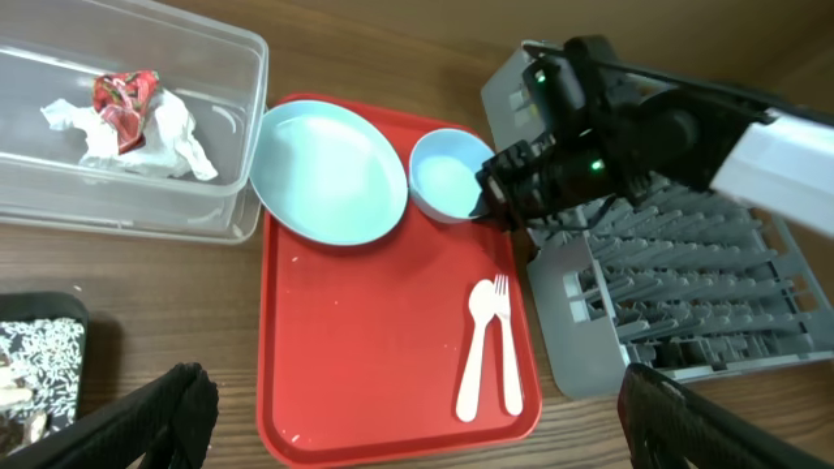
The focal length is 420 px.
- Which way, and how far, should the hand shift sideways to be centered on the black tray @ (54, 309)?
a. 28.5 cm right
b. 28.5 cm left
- b.
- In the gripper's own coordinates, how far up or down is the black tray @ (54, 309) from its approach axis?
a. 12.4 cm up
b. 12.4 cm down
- b.
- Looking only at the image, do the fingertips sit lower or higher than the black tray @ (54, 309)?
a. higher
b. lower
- b.
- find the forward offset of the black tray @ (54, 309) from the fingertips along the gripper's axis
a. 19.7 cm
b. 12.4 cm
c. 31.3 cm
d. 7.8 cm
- a.
